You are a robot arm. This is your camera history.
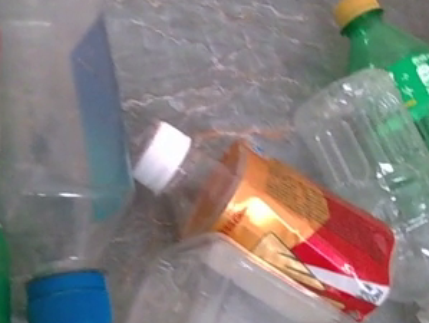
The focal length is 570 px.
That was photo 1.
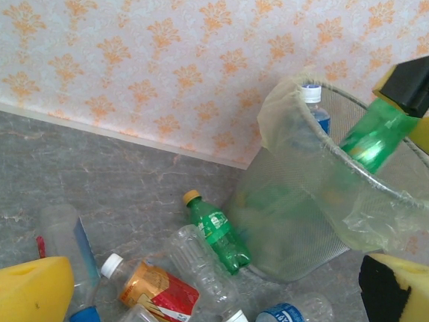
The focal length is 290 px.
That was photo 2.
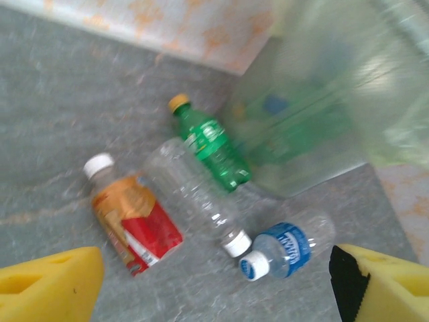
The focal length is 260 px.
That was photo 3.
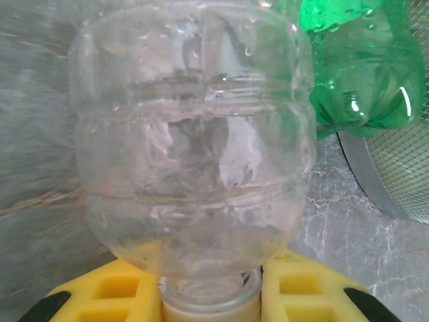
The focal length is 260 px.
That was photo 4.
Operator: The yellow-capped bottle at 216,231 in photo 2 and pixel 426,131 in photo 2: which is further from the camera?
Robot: The yellow-capped bottle at 216,231 in photo 2
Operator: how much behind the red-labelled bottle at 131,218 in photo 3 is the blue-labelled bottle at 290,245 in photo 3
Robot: About 7.1 centimeters
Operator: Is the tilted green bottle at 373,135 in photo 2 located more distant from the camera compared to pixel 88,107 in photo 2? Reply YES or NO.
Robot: NO
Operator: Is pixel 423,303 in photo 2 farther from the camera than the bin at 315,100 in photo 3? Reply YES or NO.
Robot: NO
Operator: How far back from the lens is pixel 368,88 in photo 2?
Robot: About 66.6 centimeters
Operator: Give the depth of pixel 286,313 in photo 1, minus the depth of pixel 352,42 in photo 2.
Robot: -35.7 centimeters
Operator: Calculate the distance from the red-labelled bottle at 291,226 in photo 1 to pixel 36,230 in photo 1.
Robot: About 11.0 centimeters
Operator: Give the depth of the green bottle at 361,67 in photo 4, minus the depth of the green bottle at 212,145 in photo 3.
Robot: -25.3 centimeters
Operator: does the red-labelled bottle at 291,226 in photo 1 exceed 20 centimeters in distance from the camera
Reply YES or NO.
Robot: YES
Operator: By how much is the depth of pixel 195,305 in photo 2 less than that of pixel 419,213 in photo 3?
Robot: 19.4 centimeters
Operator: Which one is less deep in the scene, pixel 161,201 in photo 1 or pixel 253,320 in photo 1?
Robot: Pixel 253,320 in photo 1
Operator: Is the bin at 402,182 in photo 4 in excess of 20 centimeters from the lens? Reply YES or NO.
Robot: NO
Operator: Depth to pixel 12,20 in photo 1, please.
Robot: About 22.5 centimeters
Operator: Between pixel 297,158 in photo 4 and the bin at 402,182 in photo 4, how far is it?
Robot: About 12.9 centimeters
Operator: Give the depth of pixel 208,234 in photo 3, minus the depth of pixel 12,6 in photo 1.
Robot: 9.6 centimeters
